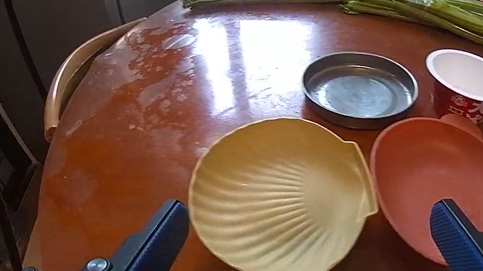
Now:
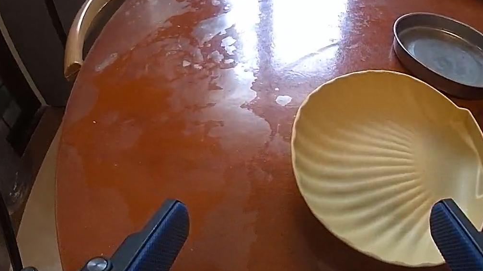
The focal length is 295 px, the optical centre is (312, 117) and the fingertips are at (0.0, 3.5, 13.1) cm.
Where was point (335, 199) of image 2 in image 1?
[227, 230]
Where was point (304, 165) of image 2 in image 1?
[201, 203]
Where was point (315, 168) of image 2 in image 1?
[211, 206]
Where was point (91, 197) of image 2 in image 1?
[63, 236]
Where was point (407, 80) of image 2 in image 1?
[299, 123]
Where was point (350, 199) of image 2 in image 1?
[240, 229]
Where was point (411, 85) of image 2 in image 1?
[303, 127]
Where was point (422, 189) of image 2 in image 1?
[308, 216]
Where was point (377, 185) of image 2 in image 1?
[266, 215]
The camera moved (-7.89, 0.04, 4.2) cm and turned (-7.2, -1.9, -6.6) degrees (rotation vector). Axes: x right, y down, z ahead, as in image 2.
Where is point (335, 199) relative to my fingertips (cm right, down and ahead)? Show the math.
In image 1: (227, 230)
Lens distortion: too large to triangulate
Depth by eye ≈ 17.4 cm
Right of the camera ≈ 1.4 cm
Down from the camera ≈ 5.0 cm
Offset = (right, down, depth) - fingertips = (1.4, 5.0, 17.4) - (0.0, 3.5, 13.1) = (1.4, 1.5, 4.3) cm
If I closed now, would that point be between the fingertips? no
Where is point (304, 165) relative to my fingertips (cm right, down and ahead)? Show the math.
In image 1: (201, 203)
Lens distortion: too large to triangulate
Depth by eye ≈ 17.7 cm
Right of the camera = (x - centre x) * depth / focal length = (304 - 312) * 17.7 / 295 = -0.5 cm
Down from the camera = (y - centre y) * depth / focal length = (165 - 117) * 17.7 / 295 = 2.9 cm
Offset = (right, down, depth) - fingertips = (-0.5, 2.9, 17.7) - (0.0, 3.5, 13.1) = (-0.5, -0.6, 4.6) cm
If I closed now, would that point be between the fingertips? no
